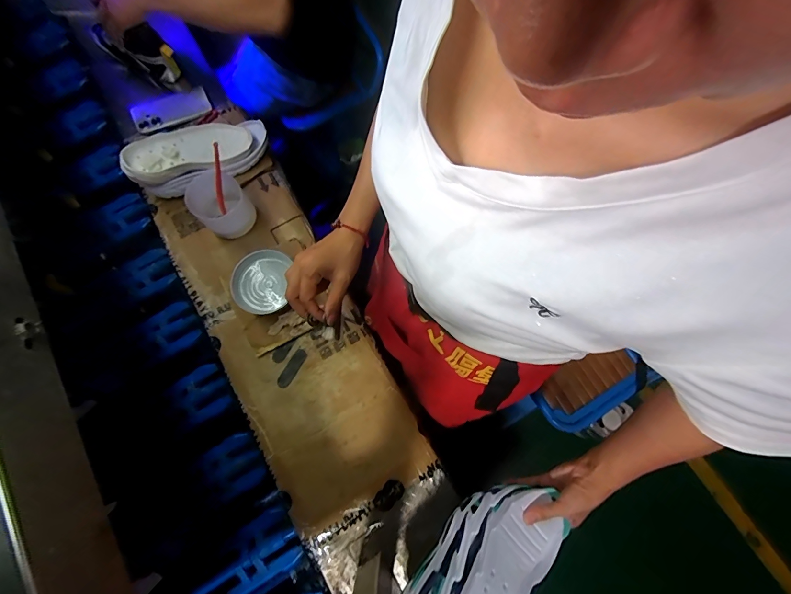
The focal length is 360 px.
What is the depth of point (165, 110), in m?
0.75
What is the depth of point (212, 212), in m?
0.63
